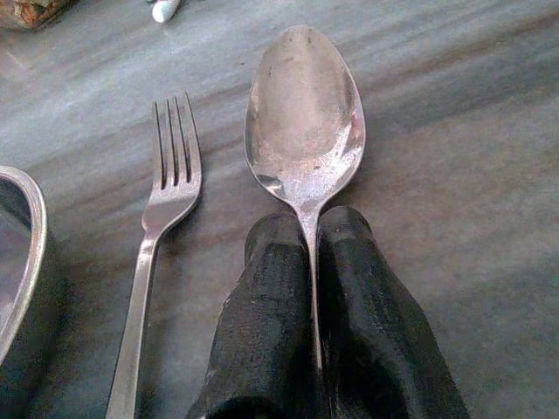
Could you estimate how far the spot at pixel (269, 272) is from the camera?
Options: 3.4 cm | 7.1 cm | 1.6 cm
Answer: 7.1 cm
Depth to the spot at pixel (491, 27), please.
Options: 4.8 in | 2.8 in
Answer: 4.8 in
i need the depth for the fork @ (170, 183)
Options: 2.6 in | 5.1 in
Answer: 5.1 in
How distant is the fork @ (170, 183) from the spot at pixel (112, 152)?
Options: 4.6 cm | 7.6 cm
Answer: 4.6 cm
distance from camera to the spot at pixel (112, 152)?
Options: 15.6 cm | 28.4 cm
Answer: 15.6 cm
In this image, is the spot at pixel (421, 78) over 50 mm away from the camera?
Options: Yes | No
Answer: Yes
